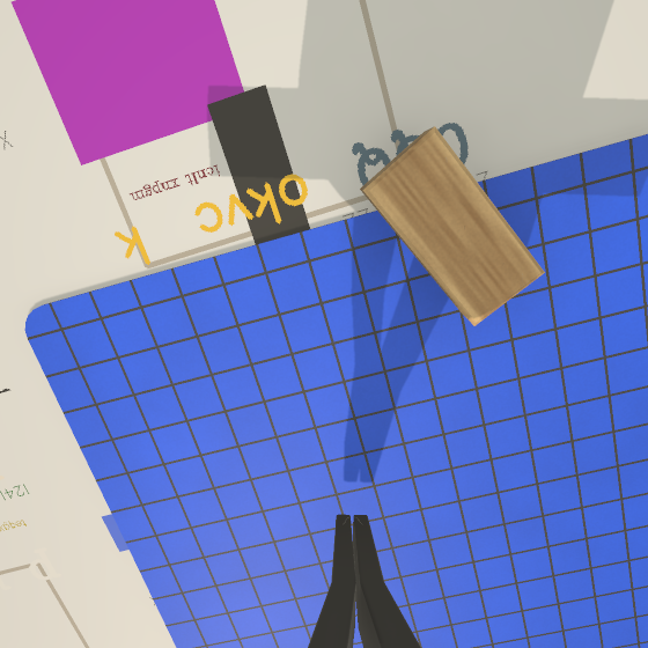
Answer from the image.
From this vantage point, how far off is the surface at <285, 402>?
A: 31.4 centimeters B: 126.2 centimeters C: 62.9 centimeters D: 15.6 centimeters
D
Checking: how far is the surface at <581, 64> from my camera right now?
A: 12.8 centimeters B: 48.3 centimeters C: 19.9 centimeters D: 31.0 centimeters
A
Need to know the nearer one: the block at <451, 227> or the surface at <54, 244>.
A: the block at <451, 227> B: the surface at <54, 244>
A
For this image, determine the depth of the surface at <259, 96>.
A: 21.7 centimeters B: 13.1 centimeters
B
At what distance from the camera does the surface at <170, 300> appear?
A: 6.5 centimeters B: 14.7 centimeters C: 9.8 centimeters
B
Give the depth of the surface at <289, 182> relative to the camera.
A: 13.8 centimeters B: 19.9 centimeters
A
Give the depth of the surface at <149, 522> relative to the camera.
A: 63.9 centimeters B: 33.1 centimeters C: 17.1 centimeters D: 123.5 centimeters
C
